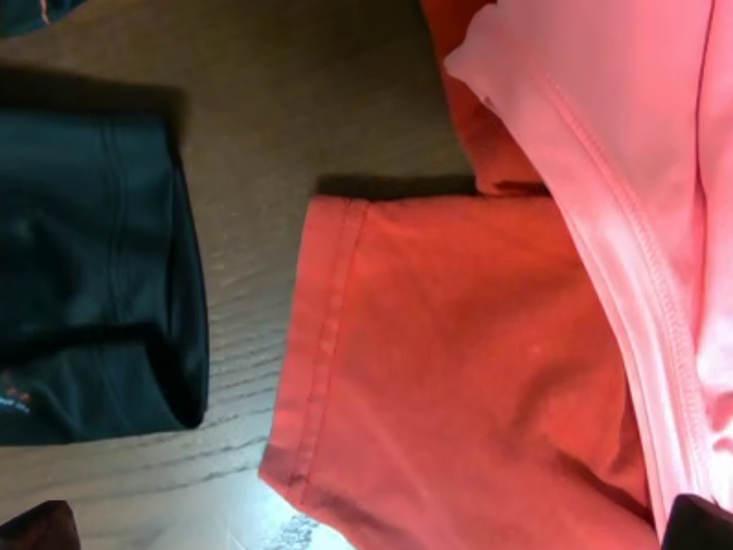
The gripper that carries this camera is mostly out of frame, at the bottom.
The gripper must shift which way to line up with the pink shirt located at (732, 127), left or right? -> Right, no doubt.
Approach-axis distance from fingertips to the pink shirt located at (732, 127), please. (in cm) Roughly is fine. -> Looks like 13 centimeters.
